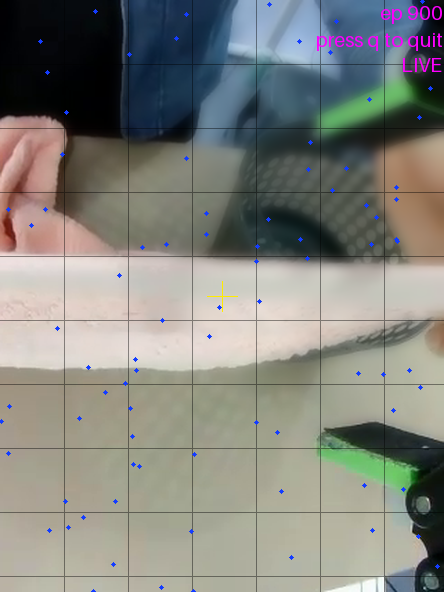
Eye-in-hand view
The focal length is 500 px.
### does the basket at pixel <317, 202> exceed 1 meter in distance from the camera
No

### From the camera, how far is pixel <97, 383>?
Roughly 0.535 meters

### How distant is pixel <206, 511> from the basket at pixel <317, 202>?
Roughly 0.398 meters

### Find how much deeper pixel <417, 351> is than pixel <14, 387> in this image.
Roughly 0.172 meters

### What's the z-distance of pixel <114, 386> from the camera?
Roughly 0.540 meters

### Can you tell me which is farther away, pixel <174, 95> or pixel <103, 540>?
Pixel <174, 95>

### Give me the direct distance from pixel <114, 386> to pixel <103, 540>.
Roughly 0.171 meters

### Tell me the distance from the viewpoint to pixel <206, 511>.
Roughly 0.525 meters

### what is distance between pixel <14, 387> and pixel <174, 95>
Roughly 0.388 meters

